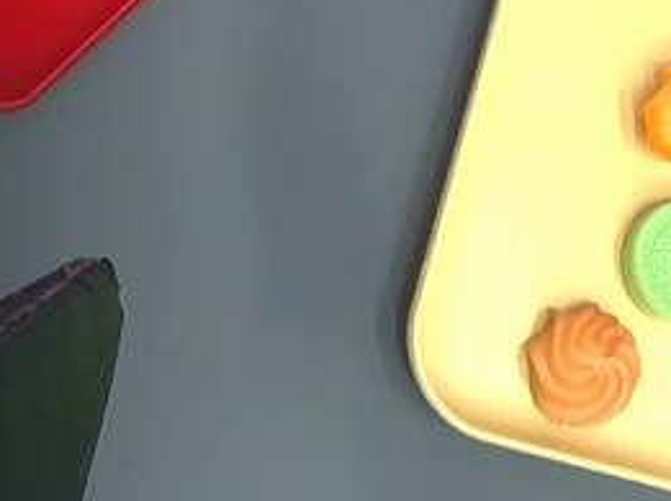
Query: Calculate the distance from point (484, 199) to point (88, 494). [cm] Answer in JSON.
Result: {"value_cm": 15.7}
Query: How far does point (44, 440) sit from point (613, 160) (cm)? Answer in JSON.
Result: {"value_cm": 27.1}
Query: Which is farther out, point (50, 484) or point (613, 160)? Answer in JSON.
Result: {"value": "point (613, 160)"}
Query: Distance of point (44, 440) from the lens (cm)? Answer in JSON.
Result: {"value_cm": 12.5}
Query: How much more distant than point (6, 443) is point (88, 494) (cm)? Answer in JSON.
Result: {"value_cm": 20.0}
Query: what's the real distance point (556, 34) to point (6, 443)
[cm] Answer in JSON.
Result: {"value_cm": 28.0}
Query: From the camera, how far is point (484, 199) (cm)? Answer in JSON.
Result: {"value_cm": 34.2}
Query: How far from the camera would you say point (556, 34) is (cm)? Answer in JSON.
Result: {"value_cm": 35.0}
